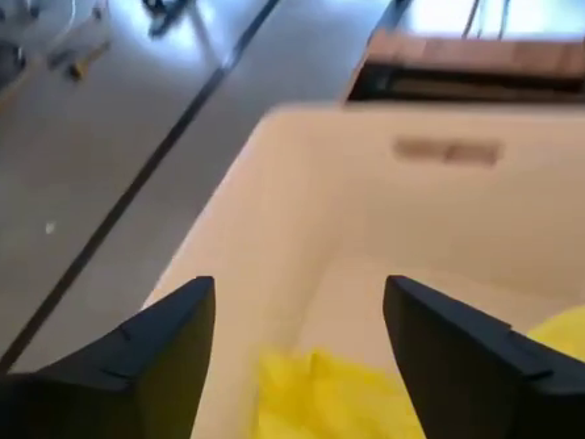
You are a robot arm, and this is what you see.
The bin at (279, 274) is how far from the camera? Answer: 409 mm from the camera.
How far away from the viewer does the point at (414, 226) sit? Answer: 419 mm or so.
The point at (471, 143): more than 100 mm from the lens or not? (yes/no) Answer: Yes.
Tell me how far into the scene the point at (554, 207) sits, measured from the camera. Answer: The depth is 340 mm.
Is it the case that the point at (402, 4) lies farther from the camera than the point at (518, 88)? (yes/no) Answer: Yes.
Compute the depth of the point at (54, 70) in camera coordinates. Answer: That's 2501 mm.
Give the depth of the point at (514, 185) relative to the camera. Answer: Close to 341 mm.
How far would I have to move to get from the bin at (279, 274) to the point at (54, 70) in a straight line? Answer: Best guess: 2722 mm.
